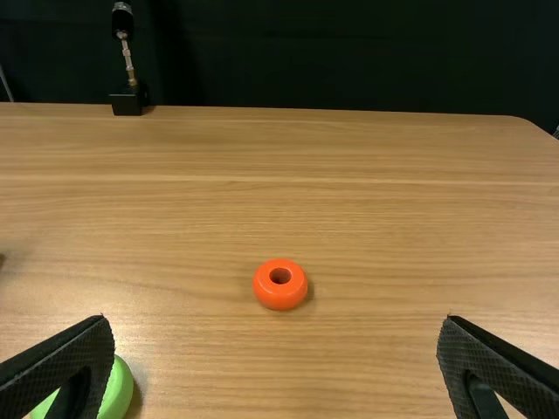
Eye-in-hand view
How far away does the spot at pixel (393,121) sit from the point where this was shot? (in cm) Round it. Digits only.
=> 57
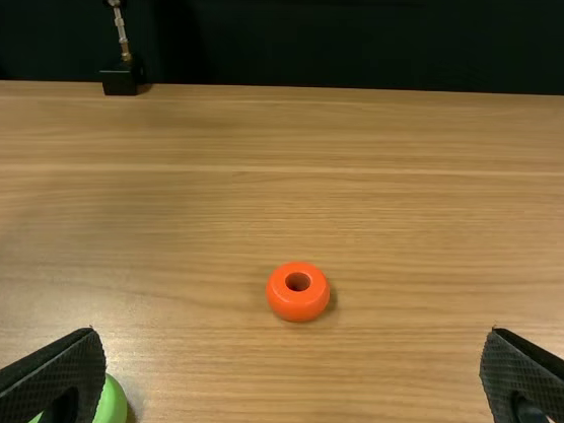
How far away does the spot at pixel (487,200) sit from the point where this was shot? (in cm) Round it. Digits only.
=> 38
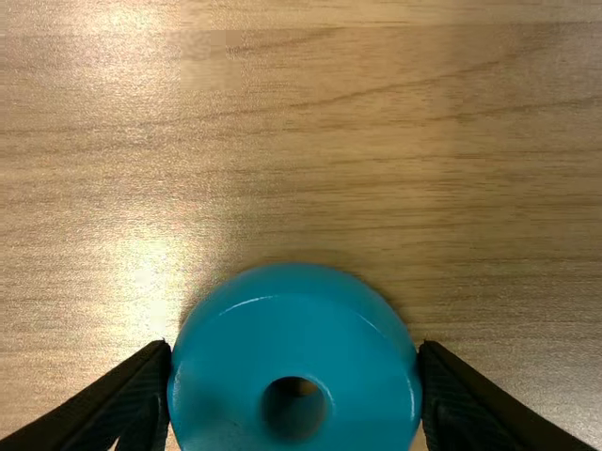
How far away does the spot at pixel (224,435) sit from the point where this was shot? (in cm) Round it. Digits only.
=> 8
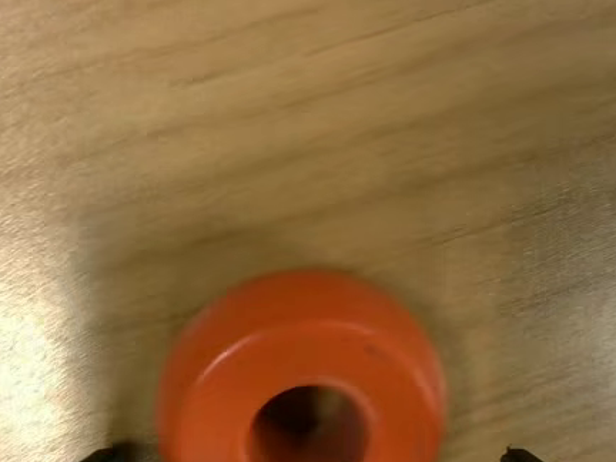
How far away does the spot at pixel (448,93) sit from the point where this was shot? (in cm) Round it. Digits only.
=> 9
